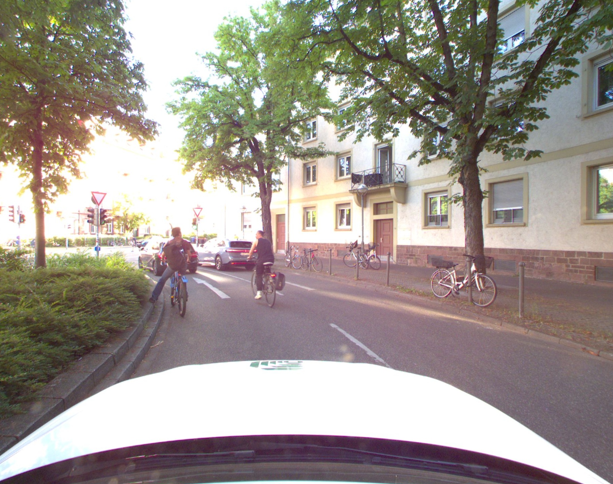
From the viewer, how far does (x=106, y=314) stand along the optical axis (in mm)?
4040

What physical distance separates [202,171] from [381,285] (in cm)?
1557

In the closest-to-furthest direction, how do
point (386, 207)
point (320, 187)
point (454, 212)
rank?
point (454, 212)
point (386, 207)
point (320, 187)

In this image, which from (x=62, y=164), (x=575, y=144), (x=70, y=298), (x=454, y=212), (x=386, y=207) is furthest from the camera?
(x=386, y=207)

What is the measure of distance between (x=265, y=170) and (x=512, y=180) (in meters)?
13.3

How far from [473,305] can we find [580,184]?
602 centimetres

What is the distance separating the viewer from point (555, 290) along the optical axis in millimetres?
9326

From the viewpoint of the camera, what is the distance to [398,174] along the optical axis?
55.3 feet

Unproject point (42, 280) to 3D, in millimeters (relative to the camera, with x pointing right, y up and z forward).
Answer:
(-4790, -693, 5394)

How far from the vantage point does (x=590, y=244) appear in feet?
33.5

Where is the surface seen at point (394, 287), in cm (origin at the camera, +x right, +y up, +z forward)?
(251, -130, 990)

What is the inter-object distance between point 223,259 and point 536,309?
11548 millimetres

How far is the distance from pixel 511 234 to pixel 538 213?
1112 millimetres

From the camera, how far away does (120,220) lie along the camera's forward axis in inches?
1818

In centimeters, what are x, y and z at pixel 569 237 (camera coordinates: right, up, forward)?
(780, 15, 1069)

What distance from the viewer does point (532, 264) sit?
1163 cm

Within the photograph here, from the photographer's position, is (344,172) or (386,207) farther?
(344,172)

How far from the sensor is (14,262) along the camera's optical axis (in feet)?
24.0

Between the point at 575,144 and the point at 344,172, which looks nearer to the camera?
the point at 575,144

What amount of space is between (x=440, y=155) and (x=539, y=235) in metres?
4.41

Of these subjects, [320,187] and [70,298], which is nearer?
[70,298]

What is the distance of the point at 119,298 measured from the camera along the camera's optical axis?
15.5ft

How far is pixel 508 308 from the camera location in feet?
23.5
